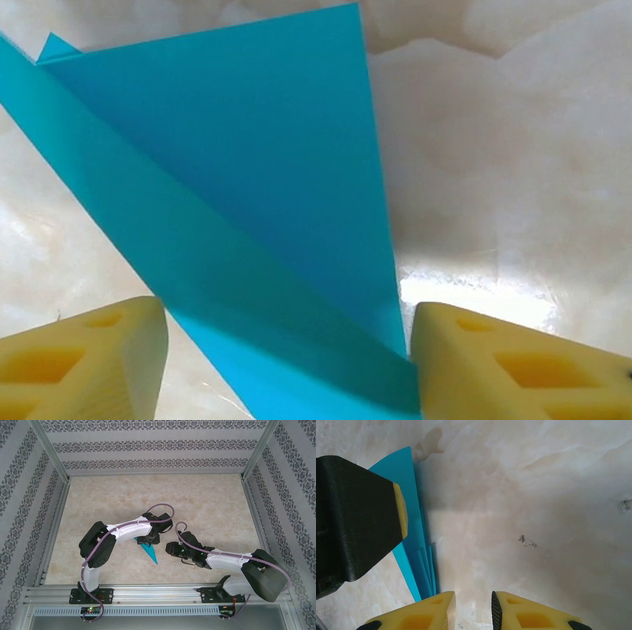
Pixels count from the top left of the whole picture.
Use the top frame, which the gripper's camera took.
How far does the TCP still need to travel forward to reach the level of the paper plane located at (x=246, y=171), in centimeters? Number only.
1.9

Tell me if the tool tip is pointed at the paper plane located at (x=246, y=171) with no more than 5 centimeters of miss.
yes

